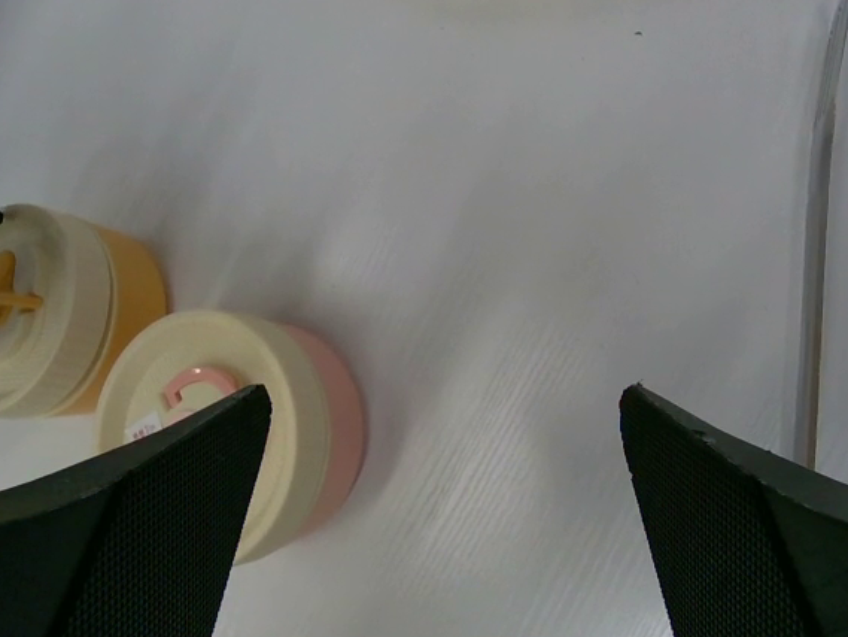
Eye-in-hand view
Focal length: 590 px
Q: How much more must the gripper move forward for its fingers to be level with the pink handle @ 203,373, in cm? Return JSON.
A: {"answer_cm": 6.6}
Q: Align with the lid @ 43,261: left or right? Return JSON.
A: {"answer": "left"}
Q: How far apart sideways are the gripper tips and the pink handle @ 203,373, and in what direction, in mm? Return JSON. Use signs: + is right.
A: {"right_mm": -107}
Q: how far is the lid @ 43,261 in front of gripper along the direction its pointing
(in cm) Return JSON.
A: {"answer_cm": 13.5}
